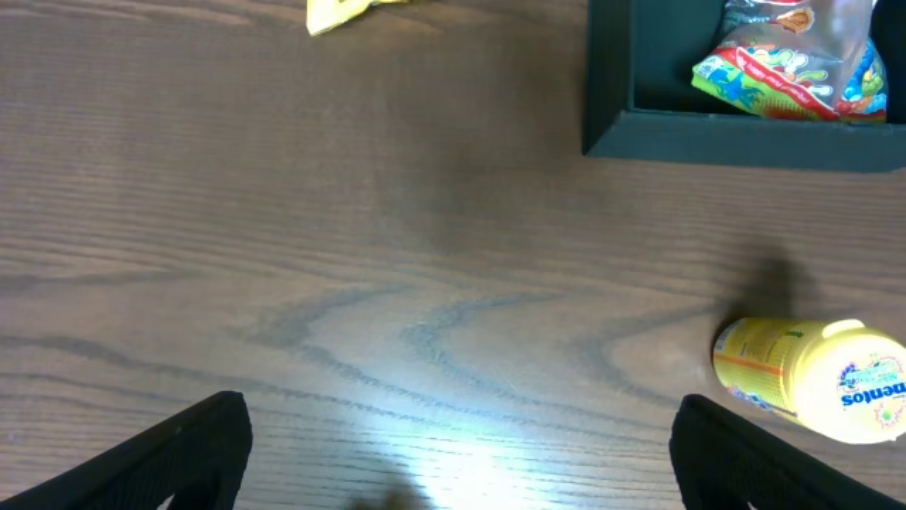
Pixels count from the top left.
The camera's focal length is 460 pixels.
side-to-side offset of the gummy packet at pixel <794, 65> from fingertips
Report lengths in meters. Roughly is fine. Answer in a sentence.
My estimate is 0.20 m to the right.

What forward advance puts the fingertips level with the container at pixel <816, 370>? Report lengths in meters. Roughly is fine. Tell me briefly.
About 0.10 m, forward only.

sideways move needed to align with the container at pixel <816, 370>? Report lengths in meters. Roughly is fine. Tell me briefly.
Roughly 0.17 m to the right.

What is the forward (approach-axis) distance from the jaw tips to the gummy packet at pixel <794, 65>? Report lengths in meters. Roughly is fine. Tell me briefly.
Something like 0.22 m.

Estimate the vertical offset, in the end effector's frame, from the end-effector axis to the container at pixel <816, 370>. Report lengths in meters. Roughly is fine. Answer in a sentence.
Shift 0.07 m down.

